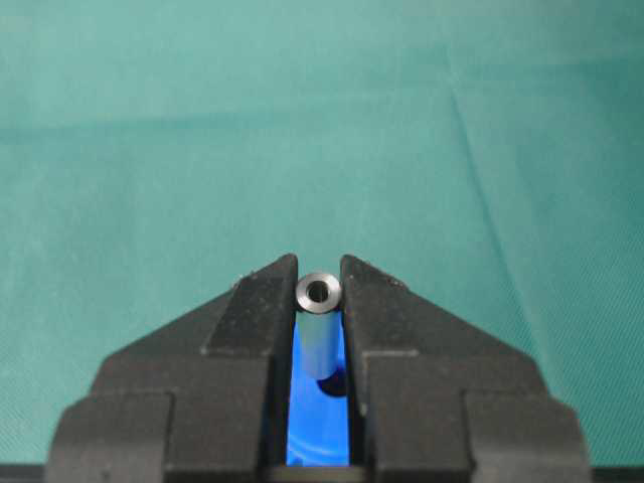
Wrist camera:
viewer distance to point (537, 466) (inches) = 3
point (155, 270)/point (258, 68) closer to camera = point (155, 270)
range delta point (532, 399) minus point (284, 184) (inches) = -9
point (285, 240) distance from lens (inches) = 12
